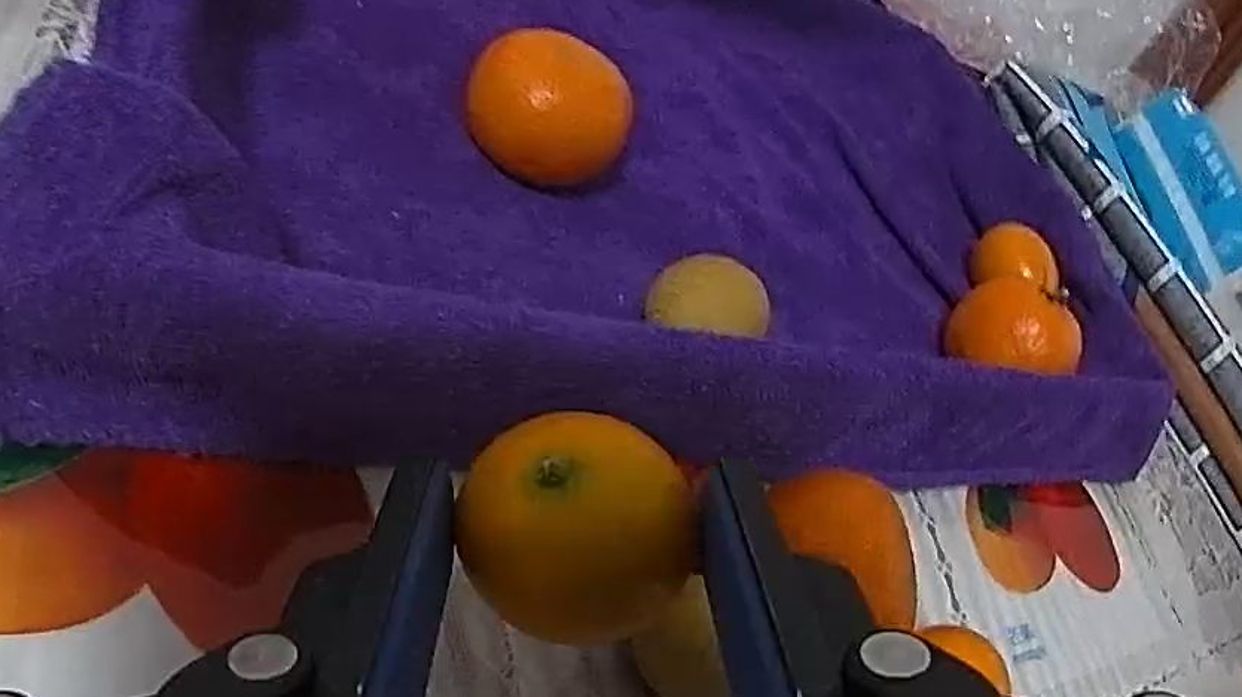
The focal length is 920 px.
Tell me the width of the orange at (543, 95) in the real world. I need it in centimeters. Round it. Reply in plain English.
Side to side, the width of the orange at (543, 95) is about 4 cm.
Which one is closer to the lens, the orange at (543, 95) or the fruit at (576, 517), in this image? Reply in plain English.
From the camera's viewpoint, the closer of the orange at (543, 95) and the fruit at (576, 517) is the fruit.
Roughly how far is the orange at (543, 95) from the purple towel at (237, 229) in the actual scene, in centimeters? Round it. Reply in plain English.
The 3D distance between the orange at (543, 95) and the purple towel at (237, 229) comes to 10 cm.
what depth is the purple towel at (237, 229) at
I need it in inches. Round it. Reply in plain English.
Relative to the camera, the purple towel at (237, 229) sits at a depth of 5 in.
